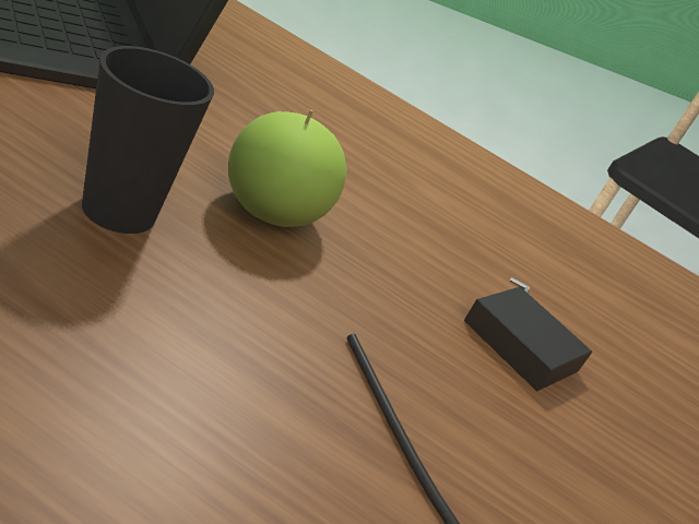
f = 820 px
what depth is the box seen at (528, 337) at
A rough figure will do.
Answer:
around 22 in
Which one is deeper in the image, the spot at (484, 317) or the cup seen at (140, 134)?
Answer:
the spot at (484, 317)
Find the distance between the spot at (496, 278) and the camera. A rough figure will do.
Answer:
around 26 in
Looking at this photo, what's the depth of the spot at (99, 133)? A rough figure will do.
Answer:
around 19 in
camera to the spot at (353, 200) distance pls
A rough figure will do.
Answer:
around 26 in
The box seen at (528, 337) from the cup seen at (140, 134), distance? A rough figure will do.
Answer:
around 11 in
